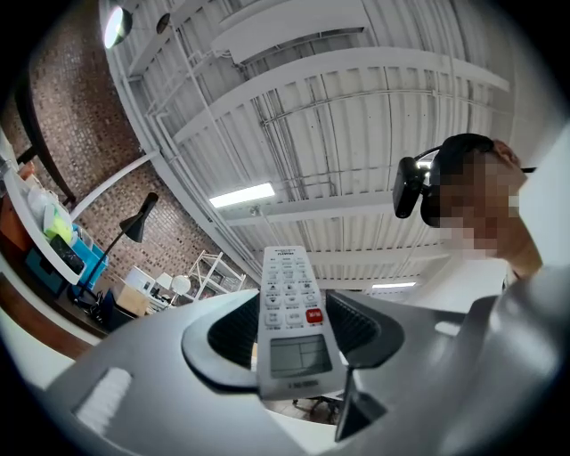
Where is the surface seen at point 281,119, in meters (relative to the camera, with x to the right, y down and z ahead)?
(-0.087, -1.405, 1.535)

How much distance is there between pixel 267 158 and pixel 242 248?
87.00 inches

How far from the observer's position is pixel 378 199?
181.3 centimetres

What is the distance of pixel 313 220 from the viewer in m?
2.670

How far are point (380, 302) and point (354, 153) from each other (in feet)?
6.835

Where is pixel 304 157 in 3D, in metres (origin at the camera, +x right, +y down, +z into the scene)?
(0.231, -0.995, 1.852)

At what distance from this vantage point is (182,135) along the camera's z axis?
1579mm

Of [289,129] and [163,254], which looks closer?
[289,129]

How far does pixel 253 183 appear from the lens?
7.640ft

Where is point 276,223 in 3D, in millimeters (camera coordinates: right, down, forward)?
(-261, -21, 2959)

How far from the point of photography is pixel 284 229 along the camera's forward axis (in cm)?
302.5

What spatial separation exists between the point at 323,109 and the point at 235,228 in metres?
3.102

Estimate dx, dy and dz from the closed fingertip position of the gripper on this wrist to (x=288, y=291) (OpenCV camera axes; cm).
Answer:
(-0.8, -0.3, -1.4)

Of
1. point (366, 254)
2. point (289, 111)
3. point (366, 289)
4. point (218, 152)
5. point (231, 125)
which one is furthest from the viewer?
point (366, 289)

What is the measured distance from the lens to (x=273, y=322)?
75 mm

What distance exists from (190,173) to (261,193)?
1.474 meters

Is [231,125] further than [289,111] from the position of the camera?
Yes

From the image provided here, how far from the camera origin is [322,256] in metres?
3.265

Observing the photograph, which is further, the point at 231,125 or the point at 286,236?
the point at 286,236

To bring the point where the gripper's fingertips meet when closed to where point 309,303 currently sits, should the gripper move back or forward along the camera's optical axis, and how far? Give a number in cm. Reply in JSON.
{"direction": "back", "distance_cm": 2.1}

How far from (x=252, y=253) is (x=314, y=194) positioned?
2.640 metres

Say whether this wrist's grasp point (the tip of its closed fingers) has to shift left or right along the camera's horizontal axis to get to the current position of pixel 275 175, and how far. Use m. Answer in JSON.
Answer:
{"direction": "left", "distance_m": 0.218}

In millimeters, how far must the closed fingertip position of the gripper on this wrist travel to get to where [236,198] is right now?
1957

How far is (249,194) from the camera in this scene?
1765 mm

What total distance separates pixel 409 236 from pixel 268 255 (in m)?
3.515

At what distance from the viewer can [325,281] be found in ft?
14.260

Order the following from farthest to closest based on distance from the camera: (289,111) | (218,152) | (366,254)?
(366,254)
(218,152)
(289,111)
